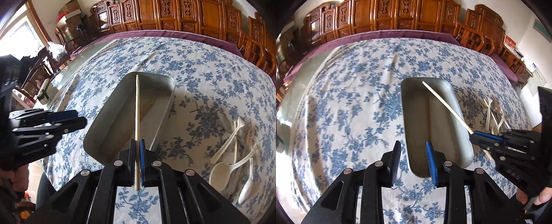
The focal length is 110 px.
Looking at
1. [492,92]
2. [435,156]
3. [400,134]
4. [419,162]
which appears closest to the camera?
[435,156]

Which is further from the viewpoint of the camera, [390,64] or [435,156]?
[390,64]

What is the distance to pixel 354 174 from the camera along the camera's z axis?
2.64 inches

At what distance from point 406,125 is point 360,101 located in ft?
0.456

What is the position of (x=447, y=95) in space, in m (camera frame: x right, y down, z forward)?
(0.086, -0.057, 0.258)

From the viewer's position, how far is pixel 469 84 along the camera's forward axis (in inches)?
13.13

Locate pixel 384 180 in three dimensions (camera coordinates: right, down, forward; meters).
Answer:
(-0.022, 0.047, 0.067)

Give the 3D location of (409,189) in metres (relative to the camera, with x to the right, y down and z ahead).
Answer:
(-0.009, 0.143, 0.175)

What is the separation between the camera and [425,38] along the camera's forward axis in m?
0.721

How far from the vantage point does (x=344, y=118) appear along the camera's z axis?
0.741ft

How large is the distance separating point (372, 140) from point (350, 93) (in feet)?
0.515

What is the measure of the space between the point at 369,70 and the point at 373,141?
23.9cm

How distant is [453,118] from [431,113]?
0.056m

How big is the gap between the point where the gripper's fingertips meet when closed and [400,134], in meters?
0.100

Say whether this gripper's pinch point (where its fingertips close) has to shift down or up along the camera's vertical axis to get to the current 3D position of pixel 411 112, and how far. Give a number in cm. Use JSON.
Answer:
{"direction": "up", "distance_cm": 4.6}

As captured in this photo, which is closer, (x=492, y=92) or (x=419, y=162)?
(x=419, y=162)

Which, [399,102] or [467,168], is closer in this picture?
[467,168]

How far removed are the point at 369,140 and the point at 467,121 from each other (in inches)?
9.83

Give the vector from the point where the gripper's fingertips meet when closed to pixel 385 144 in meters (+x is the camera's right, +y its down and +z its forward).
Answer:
(-0.060, 0.022, 0.082)

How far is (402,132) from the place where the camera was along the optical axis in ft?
0.751

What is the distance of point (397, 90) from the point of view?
280mm

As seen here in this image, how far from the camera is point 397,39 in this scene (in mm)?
445

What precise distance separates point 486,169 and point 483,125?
0.423 ft

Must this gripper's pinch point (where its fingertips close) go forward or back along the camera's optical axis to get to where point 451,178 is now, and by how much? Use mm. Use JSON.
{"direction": "back", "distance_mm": 70}

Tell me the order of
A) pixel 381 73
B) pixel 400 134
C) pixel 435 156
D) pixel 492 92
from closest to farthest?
pixel 435 156
pixel 400 134
pixel 381 73
pixel 492 92

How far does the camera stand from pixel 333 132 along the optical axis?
0.205 m

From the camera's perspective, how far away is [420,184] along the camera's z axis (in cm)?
18.1
